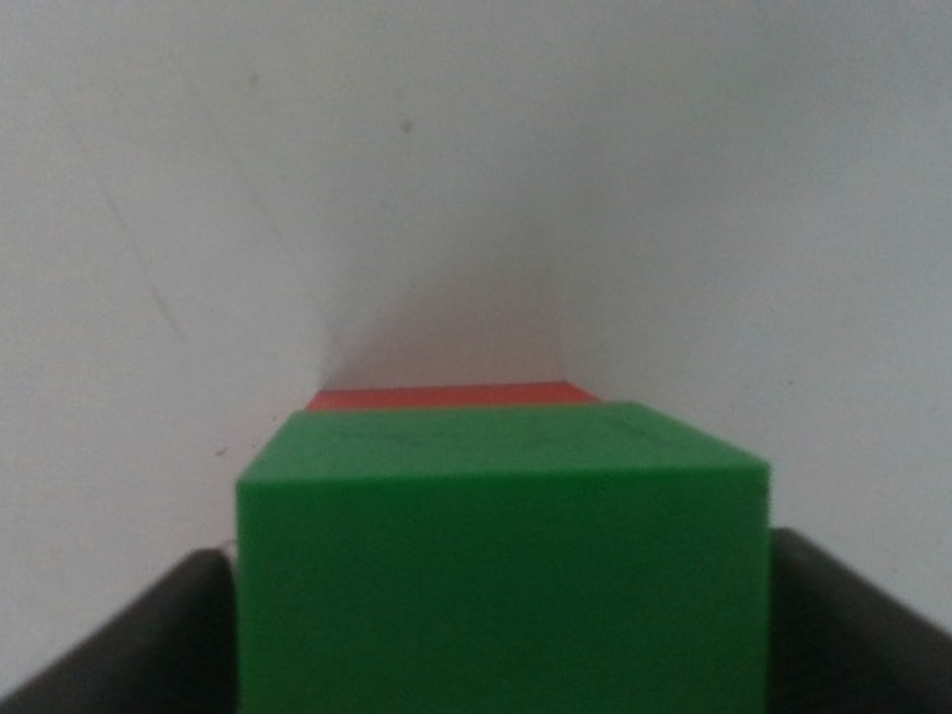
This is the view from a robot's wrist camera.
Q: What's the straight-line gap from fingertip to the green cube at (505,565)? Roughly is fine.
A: roughly 34 millimeters
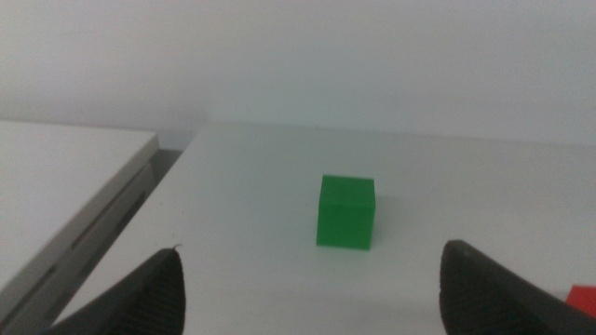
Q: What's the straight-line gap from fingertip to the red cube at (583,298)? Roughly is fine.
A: roughly 243 millimeters
